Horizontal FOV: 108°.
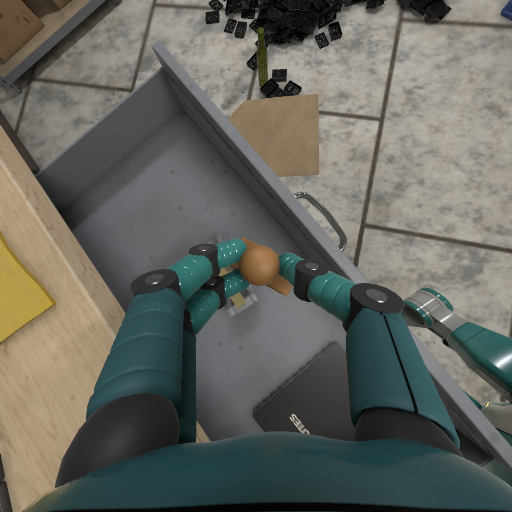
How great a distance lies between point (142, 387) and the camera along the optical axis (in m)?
0.039

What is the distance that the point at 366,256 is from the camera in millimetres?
1063

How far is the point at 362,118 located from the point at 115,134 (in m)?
1.343

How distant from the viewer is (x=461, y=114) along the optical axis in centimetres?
106.7

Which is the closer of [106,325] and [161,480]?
[161,480]

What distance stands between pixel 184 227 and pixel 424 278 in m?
1.284

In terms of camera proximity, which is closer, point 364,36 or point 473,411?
point 473,411

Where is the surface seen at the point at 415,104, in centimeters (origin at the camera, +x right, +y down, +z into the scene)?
(95.7, -90.9, 109.5)

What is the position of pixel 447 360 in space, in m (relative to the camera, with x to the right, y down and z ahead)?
(1.036, 0.565, 0.988)

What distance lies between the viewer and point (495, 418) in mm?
324

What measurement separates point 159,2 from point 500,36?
7.254 ft

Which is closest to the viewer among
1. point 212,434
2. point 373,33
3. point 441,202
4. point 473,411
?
point 473,411

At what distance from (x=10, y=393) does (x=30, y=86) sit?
2.294 m

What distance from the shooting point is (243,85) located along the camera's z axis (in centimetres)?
120.7

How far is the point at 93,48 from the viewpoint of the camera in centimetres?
133.8

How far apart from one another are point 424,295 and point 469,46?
5.310 ft

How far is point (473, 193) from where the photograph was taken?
3.385 feet

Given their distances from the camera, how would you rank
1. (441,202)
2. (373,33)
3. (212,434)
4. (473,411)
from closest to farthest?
(473,411), (212,434), (441,202), (373,33)

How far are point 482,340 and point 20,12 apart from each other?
287.0cm

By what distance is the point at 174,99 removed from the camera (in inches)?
14.89

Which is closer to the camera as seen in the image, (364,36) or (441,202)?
(441,202)

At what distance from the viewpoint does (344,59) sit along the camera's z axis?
1155 millimetres

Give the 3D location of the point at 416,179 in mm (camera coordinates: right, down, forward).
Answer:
(937, -447, 1066)
